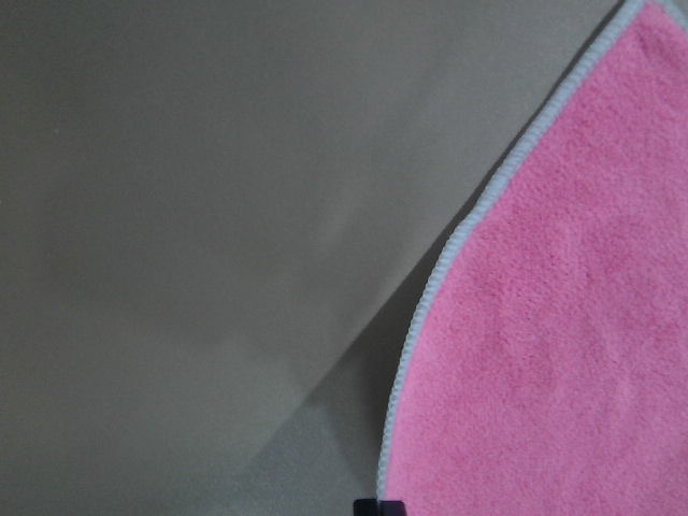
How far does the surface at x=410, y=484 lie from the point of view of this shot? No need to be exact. 20 cm.
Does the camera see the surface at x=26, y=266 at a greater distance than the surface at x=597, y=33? No.
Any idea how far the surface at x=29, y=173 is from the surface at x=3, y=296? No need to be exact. 4 cm.
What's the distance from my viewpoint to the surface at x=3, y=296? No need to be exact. 17 cm.
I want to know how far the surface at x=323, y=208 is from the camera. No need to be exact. 18 cm.
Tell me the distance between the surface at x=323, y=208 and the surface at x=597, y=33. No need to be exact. 12 cm.
